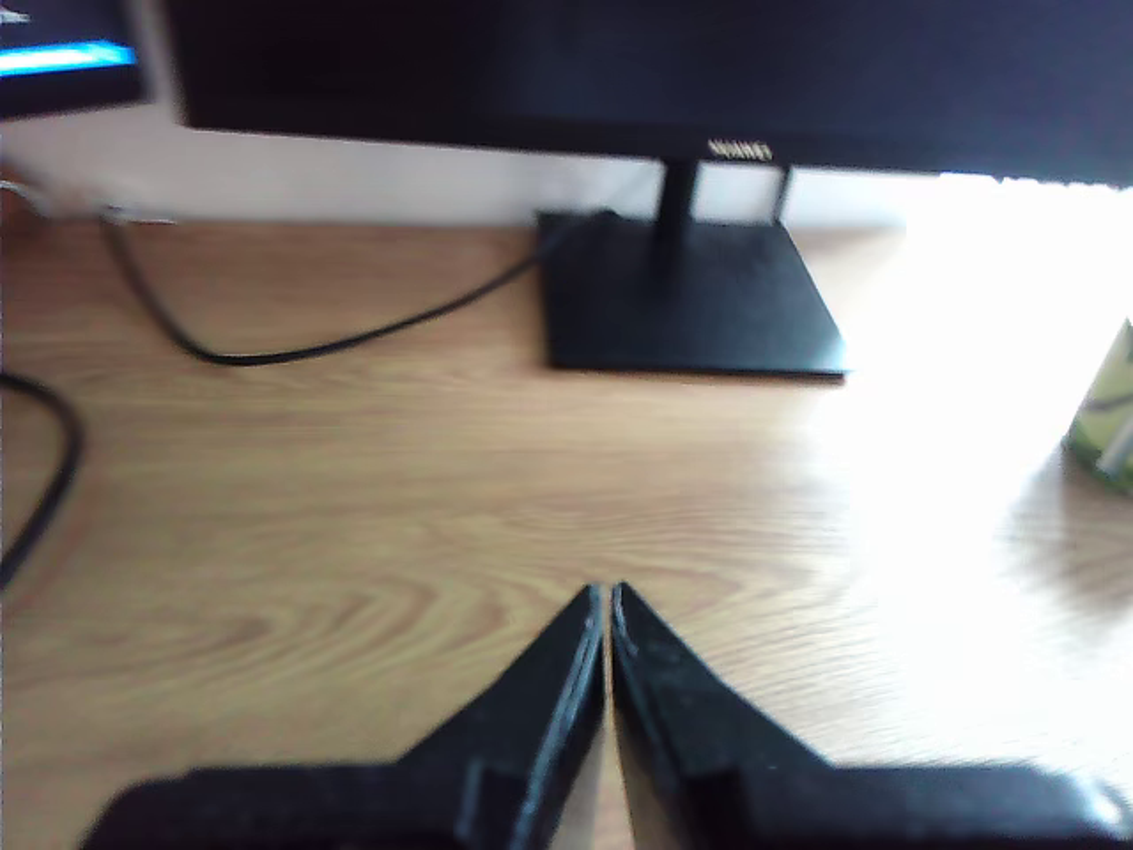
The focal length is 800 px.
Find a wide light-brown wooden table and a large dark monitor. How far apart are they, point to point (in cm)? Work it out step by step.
Wide light-brown wooden table: pixel (354, 533), depth: about 34.7 cm
Large dark monitor: pixel (638, 69), depth: about 37.9 cm
Gap in the image plane: about 24.8 cm
Depth gap = 37.9 - 34.7 = 3.2 cm
Straight-line distance = sqrt(gap in the image plane^2 + depth gap^2) = sqrt(24.8^2 + 3.2^2) = 25.0 cm
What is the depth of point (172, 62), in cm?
36.3
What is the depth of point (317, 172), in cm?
52.3
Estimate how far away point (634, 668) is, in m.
0.100
